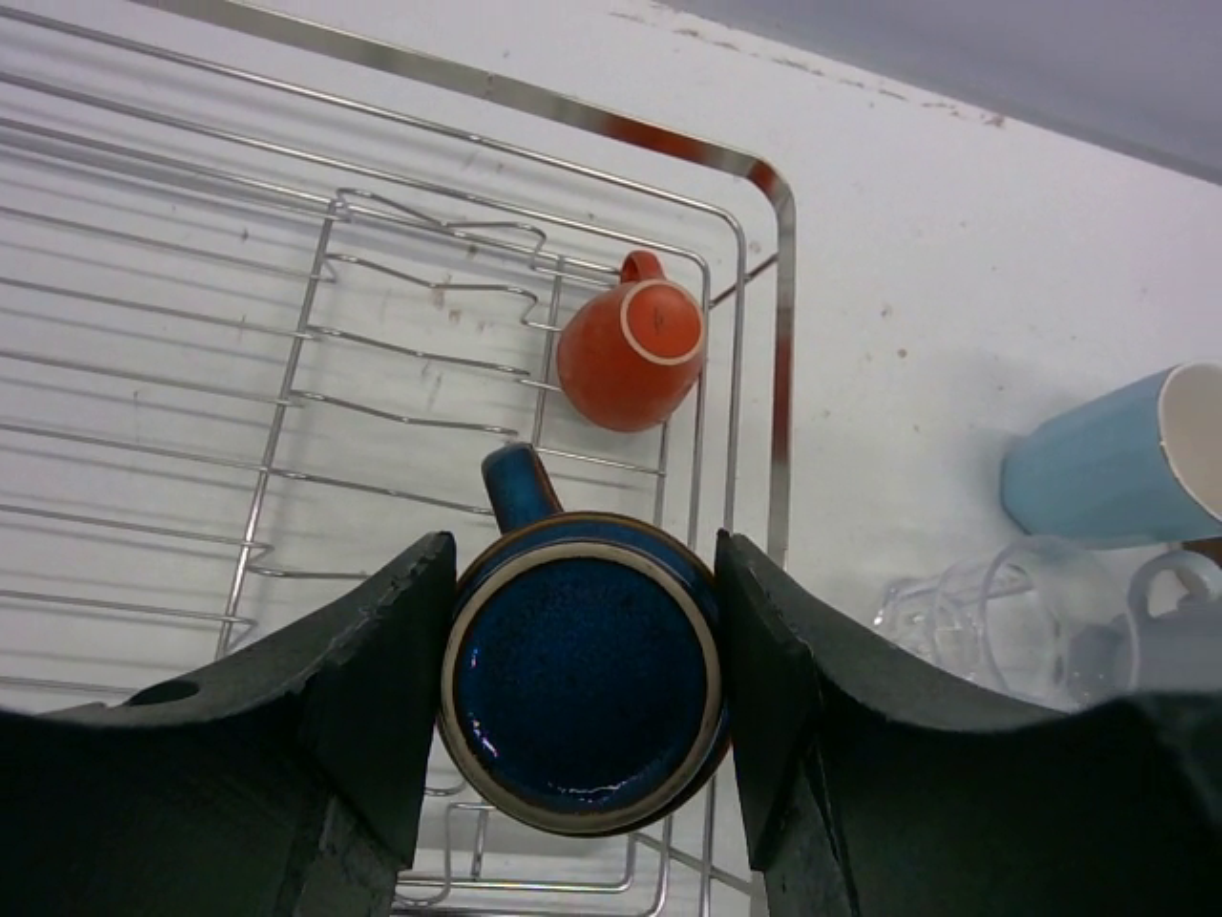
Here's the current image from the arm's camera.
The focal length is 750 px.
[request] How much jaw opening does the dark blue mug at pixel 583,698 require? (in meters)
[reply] I'd estimate 0.046 meters.
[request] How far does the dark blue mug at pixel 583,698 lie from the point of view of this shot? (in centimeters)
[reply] Its depth is about 12.4 centimeters.
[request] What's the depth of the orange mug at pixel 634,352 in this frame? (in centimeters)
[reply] Somewhere near 29.9 centimeters.
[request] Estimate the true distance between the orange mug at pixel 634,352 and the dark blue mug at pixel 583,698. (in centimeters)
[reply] It comes to 19.4 centimeters.
